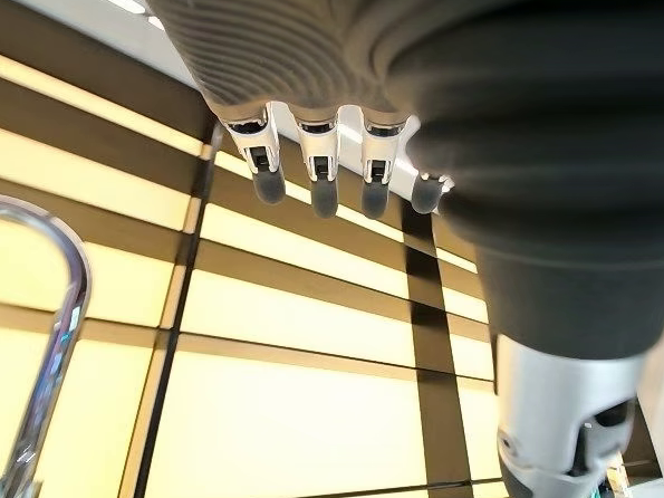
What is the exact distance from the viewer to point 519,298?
61 millimetres

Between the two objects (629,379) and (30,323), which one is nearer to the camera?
(629,379)

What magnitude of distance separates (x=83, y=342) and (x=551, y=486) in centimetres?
25.8

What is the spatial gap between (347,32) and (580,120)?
0.036 meters

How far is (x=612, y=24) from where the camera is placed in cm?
4.2

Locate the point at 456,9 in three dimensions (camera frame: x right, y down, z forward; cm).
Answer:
(1.6, -3.0, 4.6)

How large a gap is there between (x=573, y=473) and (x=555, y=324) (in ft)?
0.141

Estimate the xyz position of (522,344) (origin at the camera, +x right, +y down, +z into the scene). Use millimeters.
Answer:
(37, 18, 66)

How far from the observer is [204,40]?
69 millimetres

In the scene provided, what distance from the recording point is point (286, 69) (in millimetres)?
73

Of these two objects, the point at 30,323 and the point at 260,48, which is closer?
the point at 260,48

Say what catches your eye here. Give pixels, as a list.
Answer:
- lit yellow window panels [285, 421]

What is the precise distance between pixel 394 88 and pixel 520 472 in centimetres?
9.0

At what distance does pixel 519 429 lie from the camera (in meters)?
0.075

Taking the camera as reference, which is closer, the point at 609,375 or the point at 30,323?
the point at 609,375

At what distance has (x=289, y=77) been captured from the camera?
75 millimetres

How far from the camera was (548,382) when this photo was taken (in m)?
0.066

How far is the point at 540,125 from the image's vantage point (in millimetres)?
49
